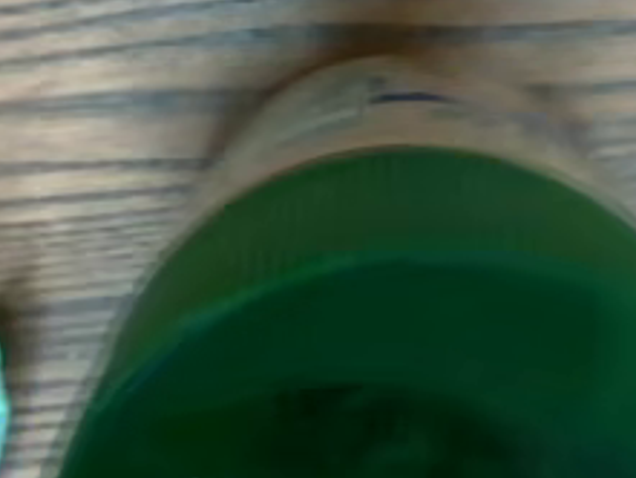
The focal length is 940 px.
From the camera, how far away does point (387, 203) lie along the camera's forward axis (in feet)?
0.263

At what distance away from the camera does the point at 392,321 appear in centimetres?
6.9

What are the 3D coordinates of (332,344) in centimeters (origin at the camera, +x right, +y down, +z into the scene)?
(0.1, 0.8, 6.9)

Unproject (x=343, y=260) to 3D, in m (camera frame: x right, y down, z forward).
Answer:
(0.002, 0.002, 0.069)

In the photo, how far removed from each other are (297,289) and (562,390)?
2.1 centimetres

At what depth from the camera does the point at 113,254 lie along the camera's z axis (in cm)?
16.2

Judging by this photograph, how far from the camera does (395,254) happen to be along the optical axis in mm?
69

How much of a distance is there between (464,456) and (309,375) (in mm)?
13

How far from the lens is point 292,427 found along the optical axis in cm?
7.1

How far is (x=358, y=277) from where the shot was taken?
6.9cm

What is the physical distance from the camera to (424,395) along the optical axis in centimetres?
6.9

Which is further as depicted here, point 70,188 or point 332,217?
point 70,188

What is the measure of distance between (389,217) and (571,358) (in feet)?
0.061

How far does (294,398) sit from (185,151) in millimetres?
91

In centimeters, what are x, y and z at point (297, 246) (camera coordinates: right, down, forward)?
(-0.1, 0.1, 7.4)

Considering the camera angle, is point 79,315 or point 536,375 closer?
point 536,375

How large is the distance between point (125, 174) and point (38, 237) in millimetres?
19

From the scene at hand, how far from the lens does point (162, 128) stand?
154 millimetres

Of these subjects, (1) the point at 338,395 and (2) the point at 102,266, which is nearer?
(1) the point at 338,395

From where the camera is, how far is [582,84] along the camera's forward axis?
14.6 centimetres

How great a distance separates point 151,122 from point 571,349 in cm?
10.0
